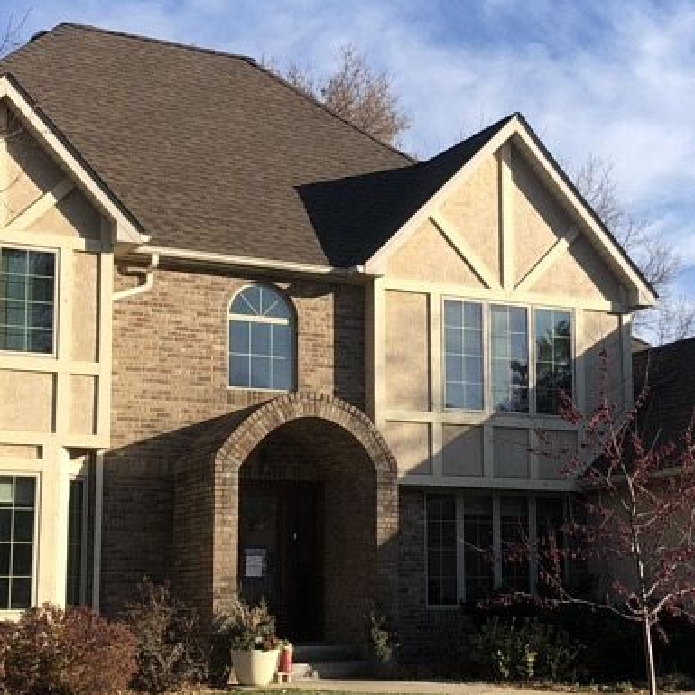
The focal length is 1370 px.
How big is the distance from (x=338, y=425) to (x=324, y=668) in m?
3.12

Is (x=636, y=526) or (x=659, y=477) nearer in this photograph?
(x=636, y=526)

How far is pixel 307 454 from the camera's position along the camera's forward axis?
63.0 ft

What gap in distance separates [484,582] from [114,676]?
287 inches

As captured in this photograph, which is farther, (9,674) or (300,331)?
(300,331)

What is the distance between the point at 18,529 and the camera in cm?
1664

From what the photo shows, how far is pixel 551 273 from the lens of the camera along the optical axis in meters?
20.9

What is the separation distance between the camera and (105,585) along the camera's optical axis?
17271 mm

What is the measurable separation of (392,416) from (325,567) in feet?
7.62

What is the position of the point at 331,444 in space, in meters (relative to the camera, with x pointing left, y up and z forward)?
(0.22, -1.33, 18.65)

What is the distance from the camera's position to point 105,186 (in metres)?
17.4

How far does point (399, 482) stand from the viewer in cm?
1901

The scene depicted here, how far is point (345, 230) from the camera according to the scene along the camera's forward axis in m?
20.1

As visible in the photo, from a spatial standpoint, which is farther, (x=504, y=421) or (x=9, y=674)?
(x=504, y=421)

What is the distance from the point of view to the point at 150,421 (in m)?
17.9

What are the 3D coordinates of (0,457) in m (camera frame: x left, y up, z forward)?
(4.15, -1.33, 16.67)

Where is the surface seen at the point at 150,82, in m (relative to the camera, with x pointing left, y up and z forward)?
(3.13, 4.23, 22.26)

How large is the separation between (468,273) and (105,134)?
18.6 ft

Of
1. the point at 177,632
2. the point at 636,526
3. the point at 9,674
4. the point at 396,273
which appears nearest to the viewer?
the point at 636,526

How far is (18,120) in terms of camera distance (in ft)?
55.9

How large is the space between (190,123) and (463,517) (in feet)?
24.3

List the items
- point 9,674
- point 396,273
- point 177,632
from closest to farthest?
1. point 9,674
2. point 177,632
3. point 396,273

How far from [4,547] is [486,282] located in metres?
7.97
